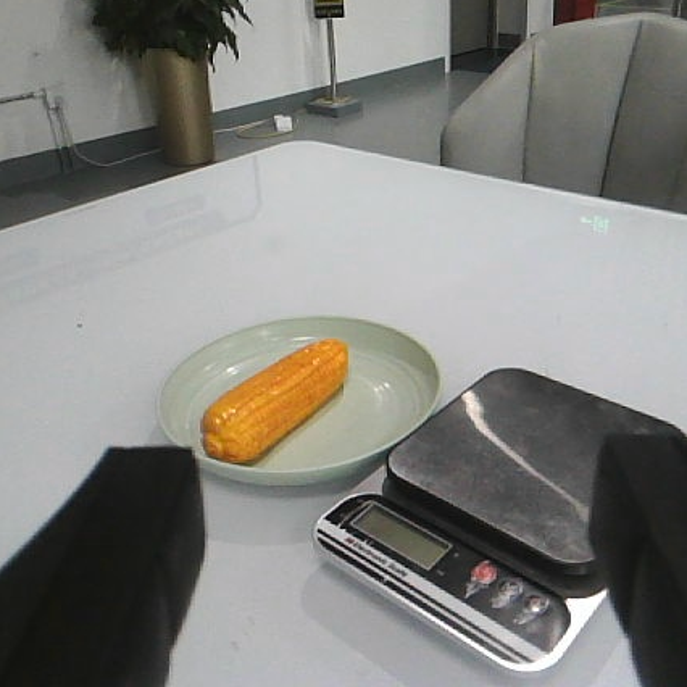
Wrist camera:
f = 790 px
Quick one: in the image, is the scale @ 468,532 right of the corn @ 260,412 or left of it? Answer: right
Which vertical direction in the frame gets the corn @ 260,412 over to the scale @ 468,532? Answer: down
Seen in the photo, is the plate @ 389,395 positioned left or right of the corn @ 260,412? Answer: right
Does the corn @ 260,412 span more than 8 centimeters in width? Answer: no
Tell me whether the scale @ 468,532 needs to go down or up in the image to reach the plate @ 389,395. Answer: up
